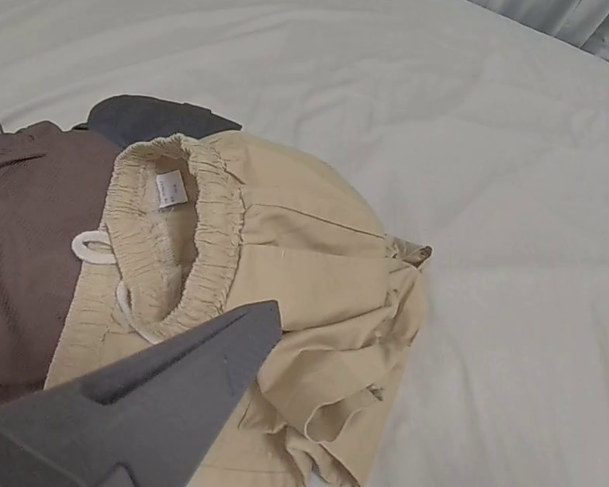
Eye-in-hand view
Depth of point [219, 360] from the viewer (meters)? 0.094 m
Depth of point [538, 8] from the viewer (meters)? 1.015 m
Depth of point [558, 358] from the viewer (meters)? 0.397 m
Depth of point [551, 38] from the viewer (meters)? 1.024 m
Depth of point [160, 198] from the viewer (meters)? 0.335 m
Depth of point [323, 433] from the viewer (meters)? 0.262 m
